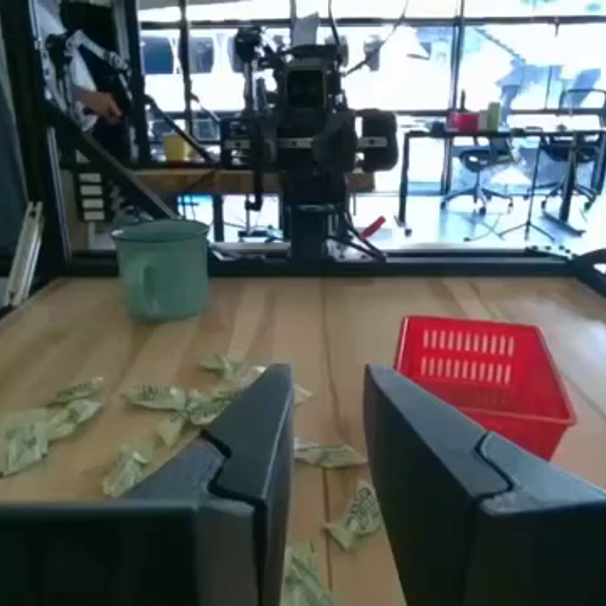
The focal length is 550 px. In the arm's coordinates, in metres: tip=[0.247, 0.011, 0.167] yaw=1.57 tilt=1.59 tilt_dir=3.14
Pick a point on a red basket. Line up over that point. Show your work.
Red basket: at (480, 362)
Going straight down, the gripper lands: below the picture
Offset right in the picture ≈ 0.146 m
Offset up in the picture ≈ 0.330 m
Picture right, in the arm's axes = (cos(yaw), sin(yaw)) = (cos(1.57), sin(1.57)) = (0.001, 1.000)
Picture up, in the arm's axes = (-sin(yaw), cos(yaw)) = (-1.000, 0.001)
Move = offset right × picture right + offset up × picture up = 0.146 × (0.001, 1.000) + 0.330 × (-1.000, 0.001) = (-0.330, 0.146) m
Target = tip + move = (0.247, 0.011) + (-0.330, 0.146) = (-0.083, 0.157) m
Length of the move = √((-0.330)² + 0.146²) = 0.361 m
Already lined up (within 0.02 m)? 0.361 ≥ 0.02, so no
